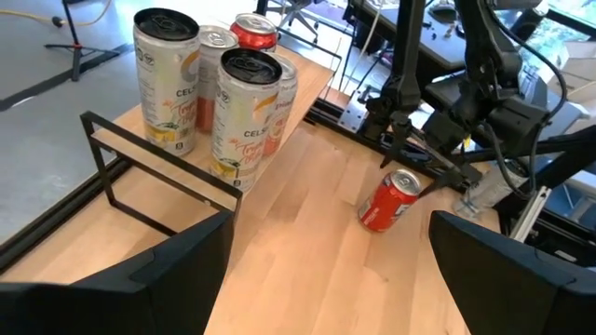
<question>If the silver can at pixel (289, 84) were slid straight toward the red can at pixel (394, 196), would it move right or left across the image?</question>
<answer>Right.</answer>
<question>To drag the silver can at pixel (289, 84) away from the red can at pixel (394, 196), should I pull it rightward in the picture?</question>
<answer>No.</answer>
<question>Compared with the silver can at pixel (289, 84), does the red can at pixel (394, 196) need the focus ring turned more toward minimum focus?</question>
<answer>No.</answer>
